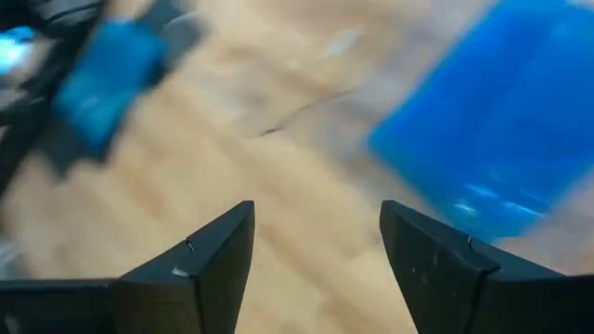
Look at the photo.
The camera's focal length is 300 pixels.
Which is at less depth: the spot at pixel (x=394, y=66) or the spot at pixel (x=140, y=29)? spot at pixel (x=394, y=66)
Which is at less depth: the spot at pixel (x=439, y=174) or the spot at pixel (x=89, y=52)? spot at pixel (x=439, y=174)
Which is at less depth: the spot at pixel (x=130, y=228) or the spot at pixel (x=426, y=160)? spot at pixel (x=426, y=160)
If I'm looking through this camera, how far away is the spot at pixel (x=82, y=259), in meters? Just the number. 0.45
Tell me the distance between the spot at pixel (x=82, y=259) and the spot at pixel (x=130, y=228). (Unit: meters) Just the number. 0.11
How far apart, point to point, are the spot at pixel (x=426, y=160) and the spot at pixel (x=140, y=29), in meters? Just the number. 0.48
